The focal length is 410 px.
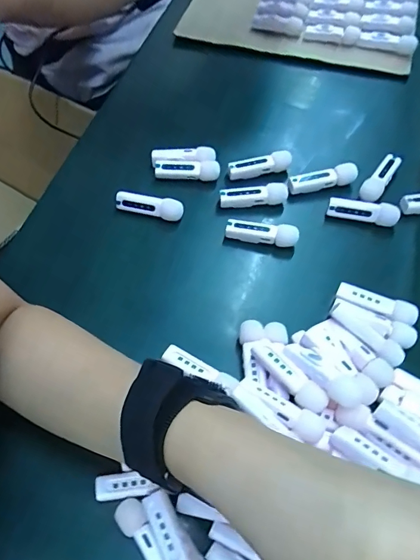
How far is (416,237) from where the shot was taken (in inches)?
16.48

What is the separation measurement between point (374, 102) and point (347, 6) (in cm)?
17.1

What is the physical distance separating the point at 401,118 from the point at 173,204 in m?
0.290

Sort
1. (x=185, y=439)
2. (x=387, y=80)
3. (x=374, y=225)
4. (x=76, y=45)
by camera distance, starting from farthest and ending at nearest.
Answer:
1. (x=76, y=45)
2. (x=387, y=80)
3. (x=374, y=225)
4. (x=185, y=439)

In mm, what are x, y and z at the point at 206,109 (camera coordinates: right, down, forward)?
(-9, -214, 569)

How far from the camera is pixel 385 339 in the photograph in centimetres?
33.1

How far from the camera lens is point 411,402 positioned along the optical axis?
0.298 metres

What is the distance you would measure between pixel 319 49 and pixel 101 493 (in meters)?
0.566

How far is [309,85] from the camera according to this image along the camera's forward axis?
1.776 ft

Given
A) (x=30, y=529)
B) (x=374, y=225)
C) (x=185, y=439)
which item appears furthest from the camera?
(x=374, y=225)

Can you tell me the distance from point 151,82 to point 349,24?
10.06 inches

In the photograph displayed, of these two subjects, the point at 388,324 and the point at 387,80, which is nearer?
the point at 388,324

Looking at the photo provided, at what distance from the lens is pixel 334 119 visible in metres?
0.519

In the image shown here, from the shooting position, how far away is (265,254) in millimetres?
400

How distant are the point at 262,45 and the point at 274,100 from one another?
87 mm

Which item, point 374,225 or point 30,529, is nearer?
point 30,529

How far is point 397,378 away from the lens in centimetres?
30.9

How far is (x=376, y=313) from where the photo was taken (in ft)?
1.128

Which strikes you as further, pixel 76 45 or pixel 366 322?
pixel 76 45

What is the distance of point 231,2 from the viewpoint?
1.696 feet

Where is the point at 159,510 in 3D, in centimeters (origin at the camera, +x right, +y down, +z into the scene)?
(-3.1, 14.2, 23.6)

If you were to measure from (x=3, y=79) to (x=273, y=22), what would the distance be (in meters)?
0.413

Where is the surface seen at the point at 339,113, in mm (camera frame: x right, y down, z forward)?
(144, -184, 518)
